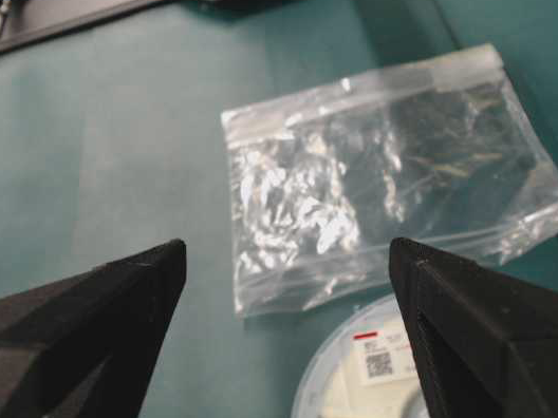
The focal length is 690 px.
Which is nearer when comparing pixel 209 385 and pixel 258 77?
pixel 209 385

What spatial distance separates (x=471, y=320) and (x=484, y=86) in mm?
428

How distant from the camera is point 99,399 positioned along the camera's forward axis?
0.405 feet

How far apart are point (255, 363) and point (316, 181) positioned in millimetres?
145

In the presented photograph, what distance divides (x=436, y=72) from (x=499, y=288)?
0.43m

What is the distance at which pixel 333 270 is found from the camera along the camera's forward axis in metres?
0.44

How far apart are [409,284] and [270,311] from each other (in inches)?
12.13

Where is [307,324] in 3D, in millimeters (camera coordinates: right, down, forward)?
(17, 71, 421)

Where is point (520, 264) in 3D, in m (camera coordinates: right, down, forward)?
(0.146, 0.033, 0.414)

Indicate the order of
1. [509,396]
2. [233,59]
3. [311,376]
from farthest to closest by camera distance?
[233,59]
[311,376]
[509,396]

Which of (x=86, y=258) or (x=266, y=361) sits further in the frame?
(x=86, y=258)

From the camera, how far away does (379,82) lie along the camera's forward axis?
53.6 centimetres

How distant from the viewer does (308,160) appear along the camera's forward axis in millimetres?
509

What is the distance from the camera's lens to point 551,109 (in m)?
0.49

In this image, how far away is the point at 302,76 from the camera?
22.98 inches

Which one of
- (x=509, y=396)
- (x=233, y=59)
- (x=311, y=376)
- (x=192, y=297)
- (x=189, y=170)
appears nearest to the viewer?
(x=509, y=396)

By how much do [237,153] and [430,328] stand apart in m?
0.42

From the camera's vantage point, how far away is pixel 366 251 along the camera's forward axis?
0.44 m

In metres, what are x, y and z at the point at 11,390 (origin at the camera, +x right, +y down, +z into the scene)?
(-0.033, 0.023, 0.085)

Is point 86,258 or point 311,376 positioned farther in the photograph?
point 86,258

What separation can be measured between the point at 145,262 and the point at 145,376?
0.02m

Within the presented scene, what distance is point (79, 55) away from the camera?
2.283ft

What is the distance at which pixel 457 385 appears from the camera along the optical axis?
4.69 inches
